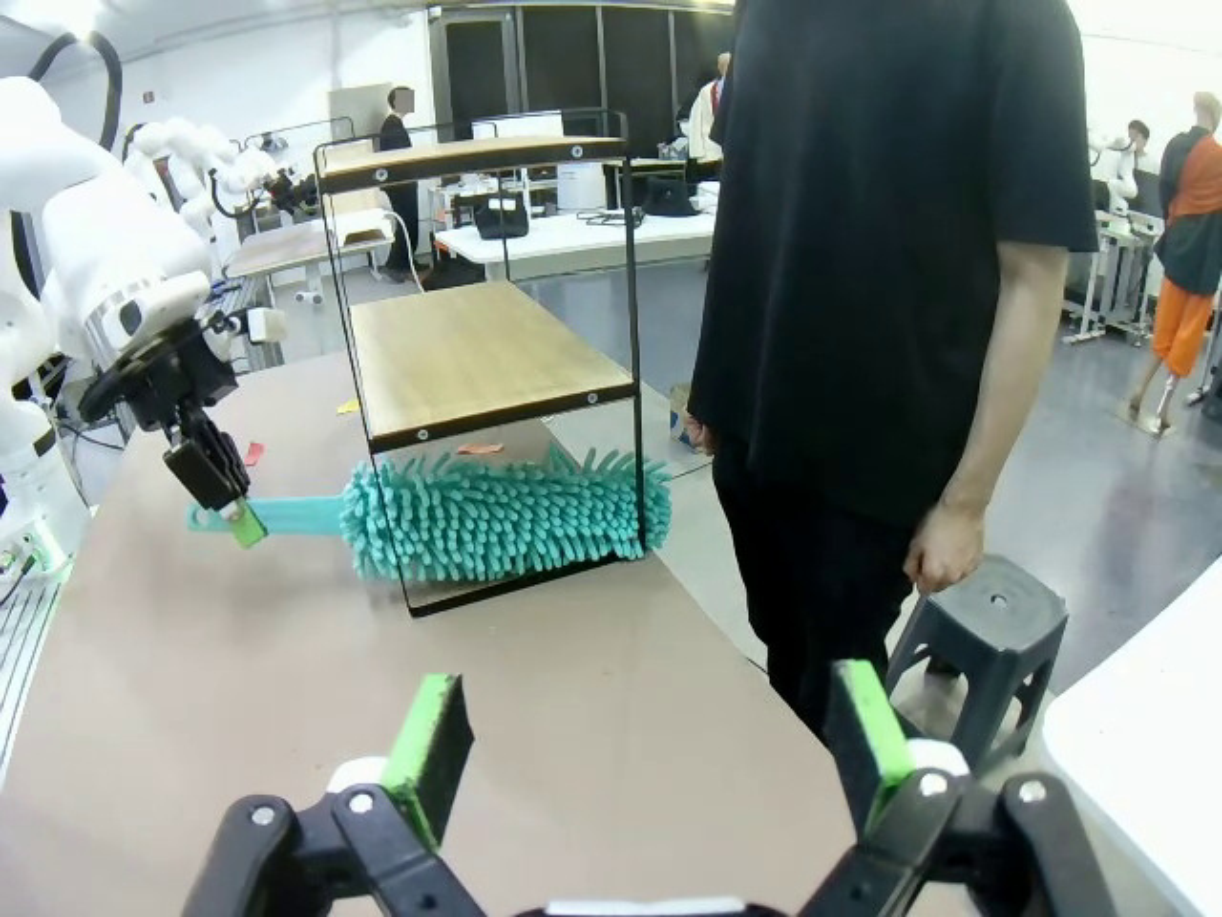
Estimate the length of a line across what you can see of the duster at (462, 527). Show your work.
Real size ≈ 10.1 cm
Edge pixels: (457, 460), (466, 580)
Size in pixels = √((466 − 457)² + (580 − 460)²) = 120 px
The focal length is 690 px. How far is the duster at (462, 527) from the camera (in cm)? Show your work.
Depth = focal length × real size / size in pixels = 690 × 10.1 / 120 = 58.1 cm
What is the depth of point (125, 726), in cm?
42.2
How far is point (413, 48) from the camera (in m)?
5.268
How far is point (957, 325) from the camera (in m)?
0.524
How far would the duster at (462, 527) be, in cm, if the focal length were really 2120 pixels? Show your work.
Depth = focal length × real size / size in pixels = 2120 × 10.1 / 120 = 178.4 cm
